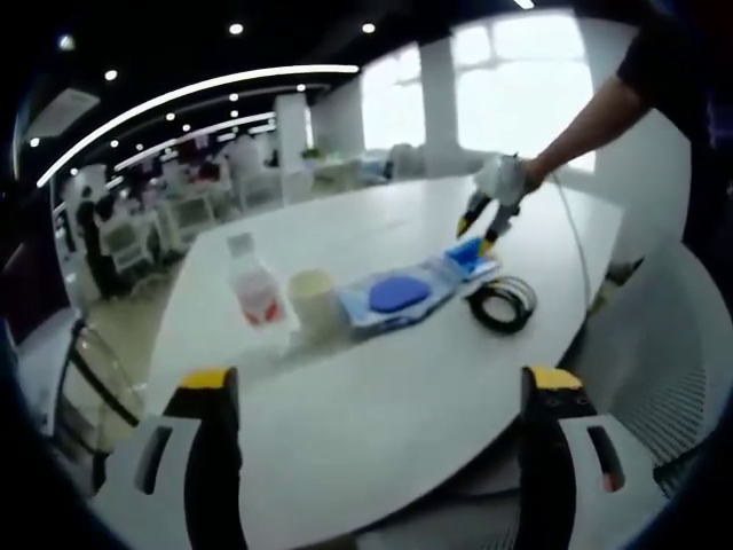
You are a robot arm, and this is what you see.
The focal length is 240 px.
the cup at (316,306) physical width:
6.1 centimetres
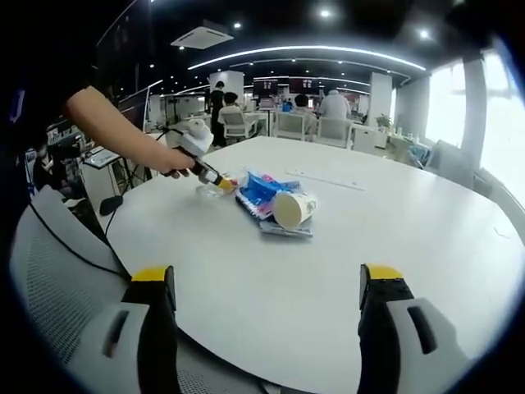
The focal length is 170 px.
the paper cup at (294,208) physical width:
8.1 centimetres
